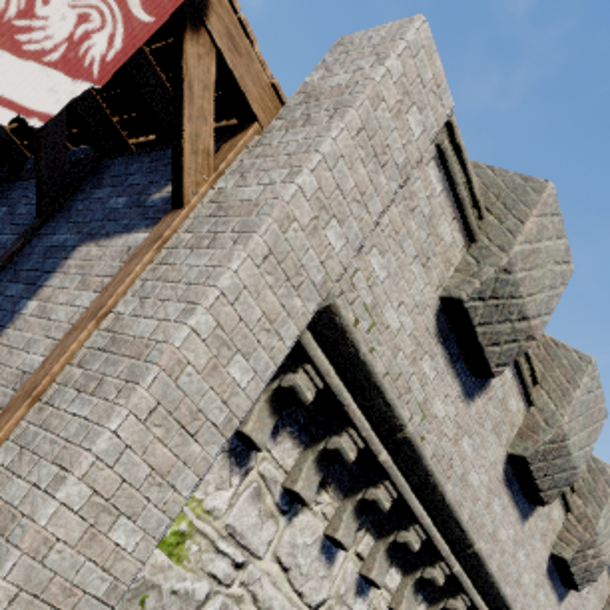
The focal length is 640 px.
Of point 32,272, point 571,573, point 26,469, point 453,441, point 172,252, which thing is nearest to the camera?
point 26,469

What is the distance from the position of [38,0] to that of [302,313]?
9.53 feet

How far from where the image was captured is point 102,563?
4.06 metres

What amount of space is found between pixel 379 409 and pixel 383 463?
0.66 m

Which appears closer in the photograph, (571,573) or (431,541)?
(431,541)

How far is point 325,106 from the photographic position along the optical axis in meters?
5.96

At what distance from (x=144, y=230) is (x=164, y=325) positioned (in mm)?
1664

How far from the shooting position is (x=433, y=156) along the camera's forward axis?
21.9 ft

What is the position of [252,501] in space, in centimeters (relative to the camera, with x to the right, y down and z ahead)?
(-51, 188, 585)

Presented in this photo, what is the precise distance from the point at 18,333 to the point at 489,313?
483 cm

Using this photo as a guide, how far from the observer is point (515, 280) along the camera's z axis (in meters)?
7.17

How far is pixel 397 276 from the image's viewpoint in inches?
253

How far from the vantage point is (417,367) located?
22.5 ft

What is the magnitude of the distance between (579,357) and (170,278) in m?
6.56

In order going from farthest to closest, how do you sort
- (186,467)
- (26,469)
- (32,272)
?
(32,272) > (186,467) > (26,469)

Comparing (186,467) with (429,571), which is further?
(429,571)

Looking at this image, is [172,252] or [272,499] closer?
[172,252]

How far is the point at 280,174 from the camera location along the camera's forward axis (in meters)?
5.47

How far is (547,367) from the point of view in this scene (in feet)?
31.1

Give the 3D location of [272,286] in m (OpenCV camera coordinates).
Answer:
(-0.28, -0.12, 5.12)

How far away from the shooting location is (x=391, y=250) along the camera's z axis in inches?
248

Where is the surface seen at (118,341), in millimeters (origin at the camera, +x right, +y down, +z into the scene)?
(-1440, 297, 4789)

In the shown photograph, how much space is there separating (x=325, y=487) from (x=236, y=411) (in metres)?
2.23
